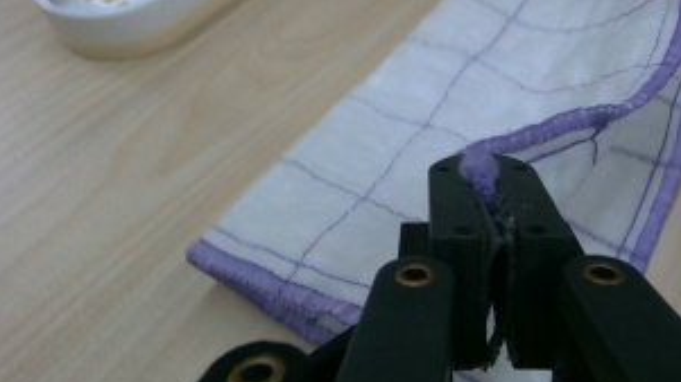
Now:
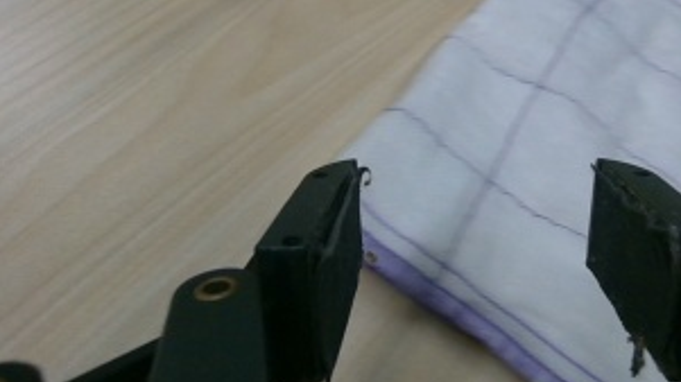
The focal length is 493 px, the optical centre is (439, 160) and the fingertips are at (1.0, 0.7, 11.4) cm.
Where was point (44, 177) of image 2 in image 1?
out of view
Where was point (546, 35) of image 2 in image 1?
[434, 83]
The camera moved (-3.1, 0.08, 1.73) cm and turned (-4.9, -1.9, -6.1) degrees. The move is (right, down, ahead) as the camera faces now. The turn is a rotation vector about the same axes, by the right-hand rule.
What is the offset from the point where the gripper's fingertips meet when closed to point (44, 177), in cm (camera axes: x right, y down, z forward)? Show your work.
In image 1: out of view, so can't triangulate
Depth by eye ~ 15.5 cm
Right of the camera ~ -12.6 cm
Down from the camera ~ 0.5 cm
From the fingertips = (right, down, depth) - fingertips = (-12.6, 0.5, 15.5) - (1.0, 0.7, 11.4) = (-13.6, -0.2, 4.1) cm
Between the fingers? no
